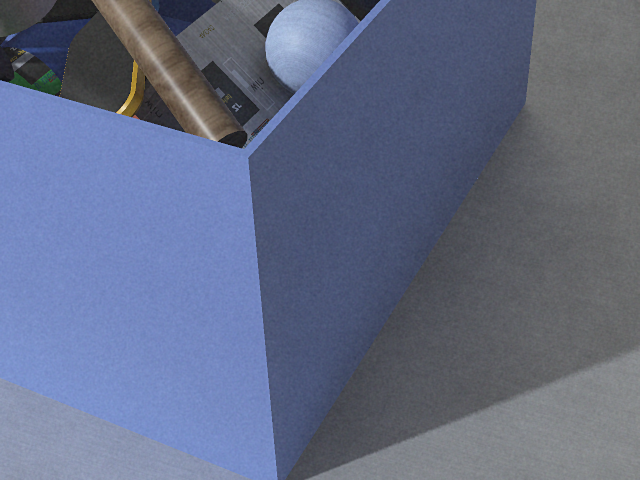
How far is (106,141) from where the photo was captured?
0.484 meters

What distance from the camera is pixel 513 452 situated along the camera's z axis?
23.92 inches

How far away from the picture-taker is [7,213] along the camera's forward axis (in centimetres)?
55.2

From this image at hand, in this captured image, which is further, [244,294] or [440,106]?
[440,106]

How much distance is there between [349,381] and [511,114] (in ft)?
0.918

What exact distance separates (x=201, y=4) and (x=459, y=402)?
46.1 centimetres

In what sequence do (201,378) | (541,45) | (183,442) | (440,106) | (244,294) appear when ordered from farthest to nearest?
1. (541,45)
2. (440,106)
3. (183,442)
4. (201,378)
5. (244,294)

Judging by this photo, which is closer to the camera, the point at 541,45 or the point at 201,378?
the point at 201,378

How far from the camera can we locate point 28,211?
543 mm

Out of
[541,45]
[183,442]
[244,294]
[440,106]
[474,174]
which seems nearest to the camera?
[244,294]

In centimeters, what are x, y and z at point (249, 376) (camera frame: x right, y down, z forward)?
(-3.4, 6.6, 54.2)

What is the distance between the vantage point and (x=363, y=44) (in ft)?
1.729

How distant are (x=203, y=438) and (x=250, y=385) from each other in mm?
67

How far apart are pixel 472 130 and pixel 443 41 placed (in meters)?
0.120

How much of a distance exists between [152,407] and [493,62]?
325 mm

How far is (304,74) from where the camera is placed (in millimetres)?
614

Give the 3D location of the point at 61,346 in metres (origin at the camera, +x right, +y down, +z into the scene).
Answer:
(-0.140, 0.058, 0.606)

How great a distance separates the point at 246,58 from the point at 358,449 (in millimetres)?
230

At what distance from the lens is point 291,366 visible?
56.0cm

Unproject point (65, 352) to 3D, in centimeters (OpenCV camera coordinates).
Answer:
(-13.9, 6.1, 60.8)

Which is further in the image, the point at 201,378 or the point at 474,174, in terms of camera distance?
the point at 474,174

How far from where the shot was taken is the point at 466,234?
745 mm

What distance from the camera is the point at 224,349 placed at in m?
0.538
